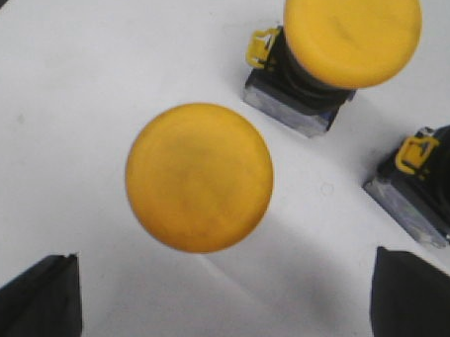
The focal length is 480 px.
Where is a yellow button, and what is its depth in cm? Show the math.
Location: (199, 169)
Opposite edges: (199, 104), (199, 251)
Size in pixels = 251 − 104 = 147 px
Physical size ≈ 3.8 cm
Distance from the camera = focal length × physical size / size in pixels = 480 × 3.8 / 147 = 12.4 cm
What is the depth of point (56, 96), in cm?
19.5
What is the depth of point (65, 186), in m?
0.19
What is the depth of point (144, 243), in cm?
19.2
